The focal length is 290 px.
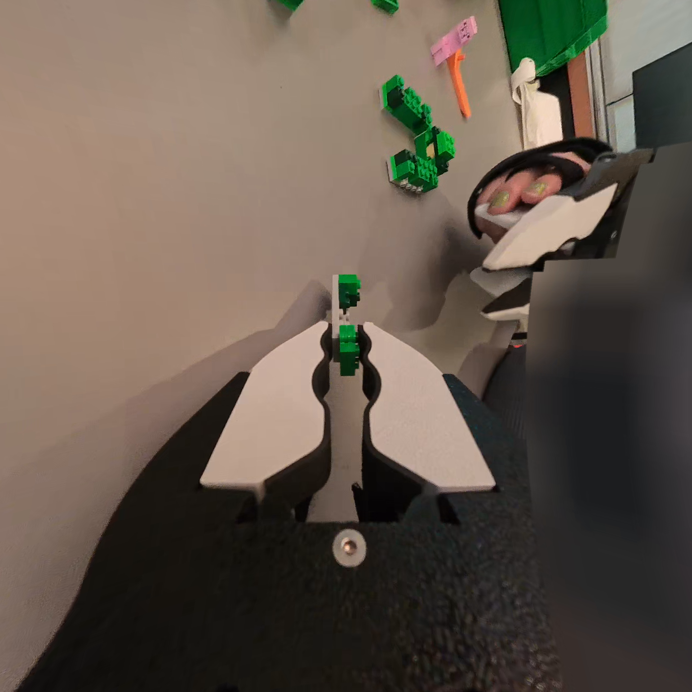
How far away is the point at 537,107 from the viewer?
59.5 cm

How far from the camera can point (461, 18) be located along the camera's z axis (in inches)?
13.98

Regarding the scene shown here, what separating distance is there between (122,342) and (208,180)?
0.074 metres

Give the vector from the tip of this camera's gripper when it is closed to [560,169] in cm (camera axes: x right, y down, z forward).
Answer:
(13.3, -10.0, 3.5)

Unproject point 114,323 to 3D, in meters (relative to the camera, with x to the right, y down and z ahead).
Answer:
(-0.077, -0.008, 0.096)

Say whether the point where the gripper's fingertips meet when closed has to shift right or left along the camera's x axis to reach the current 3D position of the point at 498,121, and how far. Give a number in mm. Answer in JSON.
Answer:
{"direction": "right", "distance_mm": 234}

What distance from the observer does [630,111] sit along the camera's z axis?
2.826 meters

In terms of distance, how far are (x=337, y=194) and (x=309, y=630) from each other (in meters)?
0.190

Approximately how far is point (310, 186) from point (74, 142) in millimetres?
100

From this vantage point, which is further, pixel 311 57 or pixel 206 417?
pixel 311 57

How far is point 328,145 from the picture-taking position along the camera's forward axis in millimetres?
174

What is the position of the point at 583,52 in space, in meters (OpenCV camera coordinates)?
(0.504, -0.623, 0.616)

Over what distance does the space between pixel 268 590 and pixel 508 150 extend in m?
0.627

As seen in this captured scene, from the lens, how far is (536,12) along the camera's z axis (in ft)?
1.530

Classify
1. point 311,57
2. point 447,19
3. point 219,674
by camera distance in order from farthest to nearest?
1. point 447,19
2. point 311,57
3. point 219,674

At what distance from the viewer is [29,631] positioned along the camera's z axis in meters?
0.078

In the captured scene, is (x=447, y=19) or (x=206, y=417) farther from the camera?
(x=447, y=19)

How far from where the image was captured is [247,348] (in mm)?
129

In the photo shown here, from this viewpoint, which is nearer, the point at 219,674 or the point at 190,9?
the point at 219,674

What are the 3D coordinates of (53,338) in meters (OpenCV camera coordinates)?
(-0.086, -0.002, 0.086)

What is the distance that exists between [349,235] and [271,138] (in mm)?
64

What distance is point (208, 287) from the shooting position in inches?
4.67

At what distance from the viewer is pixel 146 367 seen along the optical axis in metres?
0.102

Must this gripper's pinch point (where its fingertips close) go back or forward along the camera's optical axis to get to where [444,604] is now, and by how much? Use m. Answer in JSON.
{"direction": "back", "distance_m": 0.100}

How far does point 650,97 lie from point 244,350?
3.120 meters

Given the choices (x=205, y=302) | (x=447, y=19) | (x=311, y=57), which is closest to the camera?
(x=205, y=302)

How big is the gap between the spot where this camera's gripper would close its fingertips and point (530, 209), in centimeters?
14.5
